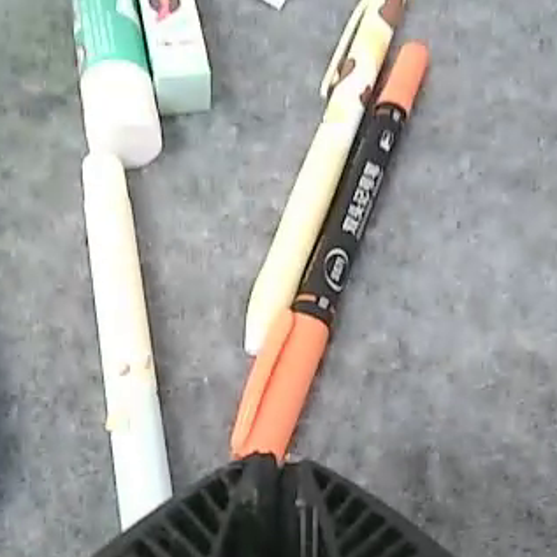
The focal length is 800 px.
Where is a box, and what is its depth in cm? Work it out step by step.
Pixel: (169, 9)
Edges: (143, 24), (197, 14)
Span in pixels = sqrt((197 - 143)**2 + (24 - 14)**2) = 55 px
Physical span ~ 1.5 cm
Distance from the camera = focal length * physical span / span in pixels = 800 * 1.5 / 55 = 21.8 cm
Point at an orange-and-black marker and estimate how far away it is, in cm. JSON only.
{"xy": [285, 366], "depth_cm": 18.8}
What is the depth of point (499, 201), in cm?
22.1
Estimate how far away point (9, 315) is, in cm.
20.2
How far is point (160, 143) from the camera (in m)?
0.219
